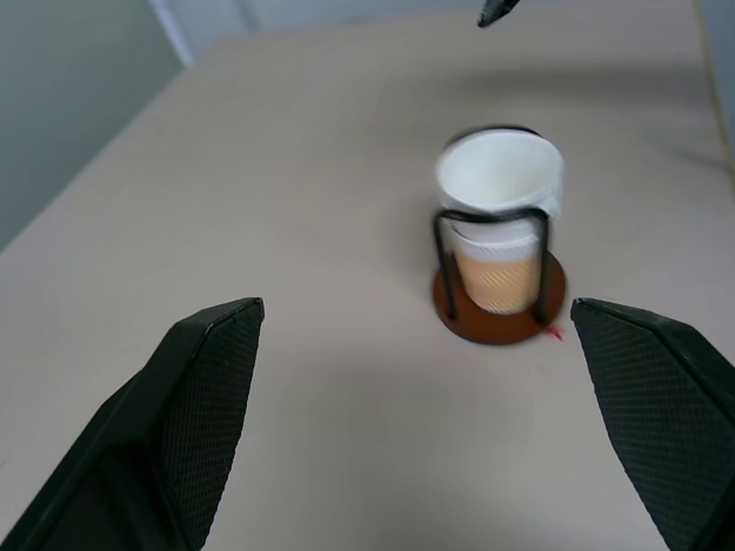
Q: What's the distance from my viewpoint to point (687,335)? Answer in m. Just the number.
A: 0.07
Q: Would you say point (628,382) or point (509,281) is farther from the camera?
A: point (509,281)
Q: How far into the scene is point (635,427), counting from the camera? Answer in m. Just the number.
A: 0.08
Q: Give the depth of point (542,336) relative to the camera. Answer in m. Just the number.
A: 0.33
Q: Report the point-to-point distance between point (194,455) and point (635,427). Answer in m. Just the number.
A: 0.07
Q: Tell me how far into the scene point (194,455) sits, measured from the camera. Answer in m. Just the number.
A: 0.07
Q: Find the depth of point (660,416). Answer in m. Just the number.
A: 0.07
